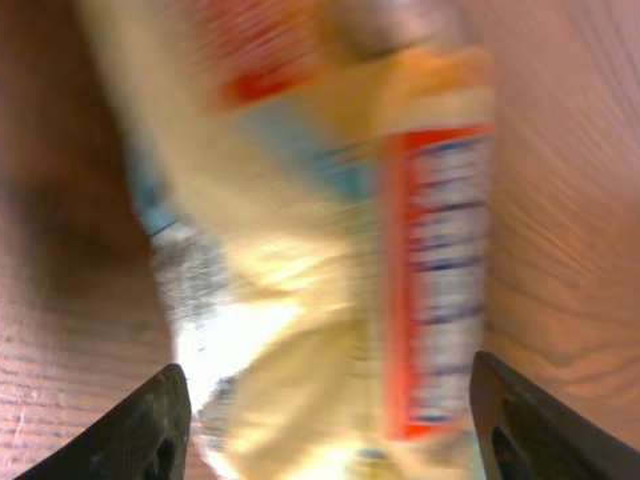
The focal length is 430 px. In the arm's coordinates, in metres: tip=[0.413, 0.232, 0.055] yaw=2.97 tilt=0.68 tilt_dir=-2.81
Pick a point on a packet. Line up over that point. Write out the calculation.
Packet: pixel (292, 338)
Going straight down, the gripper lands at: (221, 328)
Error right in the picture ~ 0.026 m
Error up in the picture ~ -0.007 m
Picture right, in the arm's axes = (cos(yaw), sin(yaw)) = (cos(2.97), sin(2.97)) = (-0.985, 0.171)
Picture up, in the arm's axes = (-sin(yaw), cos(yaw)) = (-0.171, -0.985)
Move = error right * picture right + error up * picture up = 0.026 * (-0.985, 0.171) + (-0.007) * (-0.171, -0.985) = (-0.024, 0.011) m
New position = tip + move = (0.413, 0.232) + (-0.024, 0.011) = (0.389, 0.243) m
Distance to move = sqrt((-0.024)**2 + 0.011**2) = 0.026 m
Already lined up (within 0.02 m)? 0.026 >= 0.02, so no
